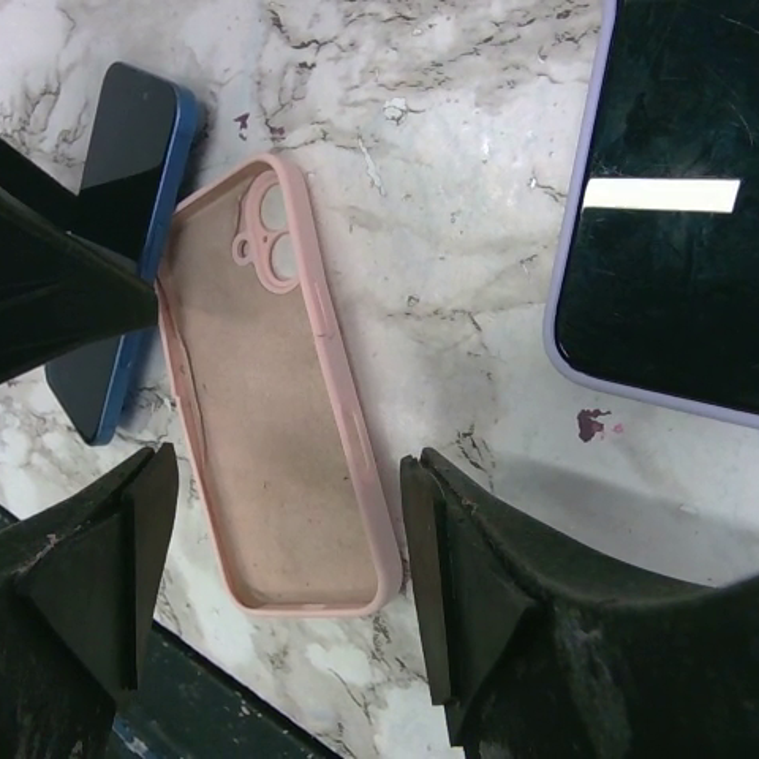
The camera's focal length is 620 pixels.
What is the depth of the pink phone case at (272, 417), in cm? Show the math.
Real size ≈ 15.4 cm
Opposite edges: (213, 185), (323, 616)
Apparent size = √((323 − 213)² + (616 − 185)²) = 445 px
Distance = focal length × real size / apparent size = 620 × 15.4 / 445 = 21.5 cm
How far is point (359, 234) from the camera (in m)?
0.193
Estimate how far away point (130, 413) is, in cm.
27.2
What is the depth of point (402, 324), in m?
0.187
